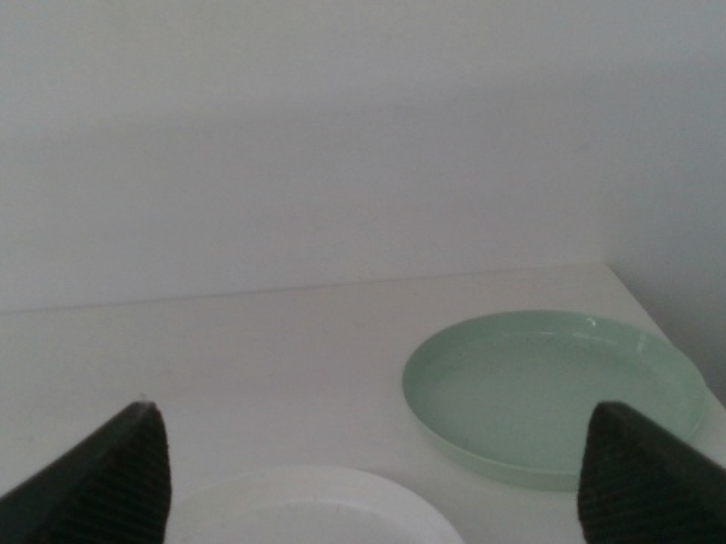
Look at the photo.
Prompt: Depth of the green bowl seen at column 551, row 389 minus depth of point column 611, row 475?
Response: 365 millimetres.

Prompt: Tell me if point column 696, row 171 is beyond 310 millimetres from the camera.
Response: Yes.

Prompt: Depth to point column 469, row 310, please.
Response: 589 millimetres.

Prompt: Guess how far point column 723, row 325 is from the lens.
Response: 682 millimetres.

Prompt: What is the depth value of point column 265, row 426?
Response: 455 millimetres.

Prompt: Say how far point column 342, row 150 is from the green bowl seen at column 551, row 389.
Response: 268 millimetres.

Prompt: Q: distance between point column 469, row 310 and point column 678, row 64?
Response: 266 millimetres.

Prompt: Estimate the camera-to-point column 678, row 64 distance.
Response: 584 millimetres.

